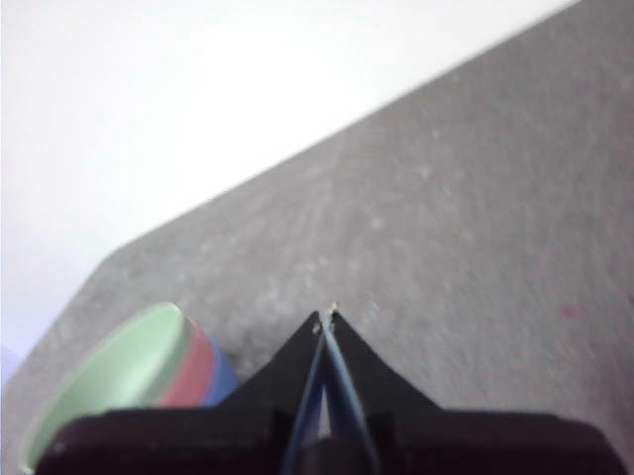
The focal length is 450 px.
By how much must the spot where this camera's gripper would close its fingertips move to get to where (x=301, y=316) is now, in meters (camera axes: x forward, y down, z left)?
(0.330, 0.058, 0.024)

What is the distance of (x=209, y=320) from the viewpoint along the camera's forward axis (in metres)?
0.567

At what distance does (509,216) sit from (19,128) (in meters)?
0.944

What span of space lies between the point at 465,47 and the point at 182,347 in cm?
62.7

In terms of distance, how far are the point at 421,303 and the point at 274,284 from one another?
0.703 ft

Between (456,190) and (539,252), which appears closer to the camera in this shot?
(539,252)

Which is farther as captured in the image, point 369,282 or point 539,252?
point 369,282

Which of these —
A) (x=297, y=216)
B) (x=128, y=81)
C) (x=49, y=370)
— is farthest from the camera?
(x=128, y=81)

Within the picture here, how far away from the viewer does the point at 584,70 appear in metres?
0.499

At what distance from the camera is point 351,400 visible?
0.281 ft

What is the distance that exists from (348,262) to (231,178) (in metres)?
0.503

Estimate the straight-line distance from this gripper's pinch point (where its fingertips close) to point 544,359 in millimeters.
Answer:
212

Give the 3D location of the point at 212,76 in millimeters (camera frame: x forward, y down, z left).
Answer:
(786, -280, 197)

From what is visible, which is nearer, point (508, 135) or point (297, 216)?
point (508, 135)

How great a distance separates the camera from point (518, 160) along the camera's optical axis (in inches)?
17.68

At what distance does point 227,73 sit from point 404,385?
78.0cm

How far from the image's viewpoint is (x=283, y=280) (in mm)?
536

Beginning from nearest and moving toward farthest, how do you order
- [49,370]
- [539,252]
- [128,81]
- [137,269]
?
[539,252]
[49,370]
[128,81]
[137,269]

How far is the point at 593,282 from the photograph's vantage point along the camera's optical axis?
0.995 ft

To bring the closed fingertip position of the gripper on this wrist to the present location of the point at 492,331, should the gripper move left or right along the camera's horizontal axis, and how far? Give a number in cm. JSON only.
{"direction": "right", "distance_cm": 12.0}

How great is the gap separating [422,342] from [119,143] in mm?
777

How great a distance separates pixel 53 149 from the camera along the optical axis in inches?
36.21

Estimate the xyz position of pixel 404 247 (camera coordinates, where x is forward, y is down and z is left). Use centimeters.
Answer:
(44.9, 1.2, -8.0)

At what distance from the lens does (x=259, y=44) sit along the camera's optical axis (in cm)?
74.2

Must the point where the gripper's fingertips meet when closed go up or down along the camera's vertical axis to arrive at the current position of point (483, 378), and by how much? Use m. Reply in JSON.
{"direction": "down", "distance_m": 0.069}

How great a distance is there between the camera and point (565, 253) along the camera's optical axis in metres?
0.334

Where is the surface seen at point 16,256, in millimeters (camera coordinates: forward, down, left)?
(1133, 52, 780)
